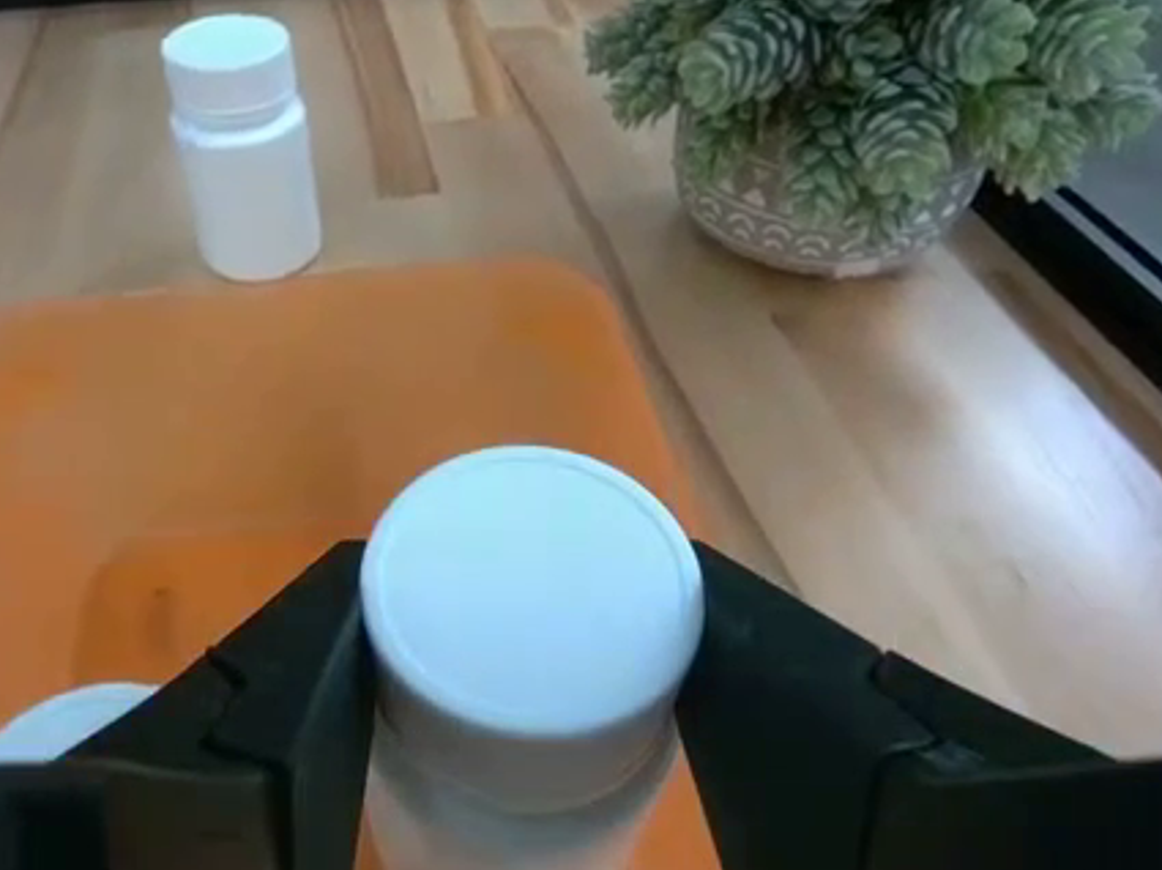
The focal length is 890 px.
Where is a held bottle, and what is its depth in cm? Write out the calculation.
Position in the image: (526, 633)
Edge pixels: (378, 690), (679, 690)
Size in the image = 679 - 378 = 301 px
Actual size ~ 3.0 cm
Distance = focal length * actual size / size in the image = 890 * 3.0 / 301 = 8.9 cm
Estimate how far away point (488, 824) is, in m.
0.10
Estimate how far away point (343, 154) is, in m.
0.34
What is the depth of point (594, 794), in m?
0.10
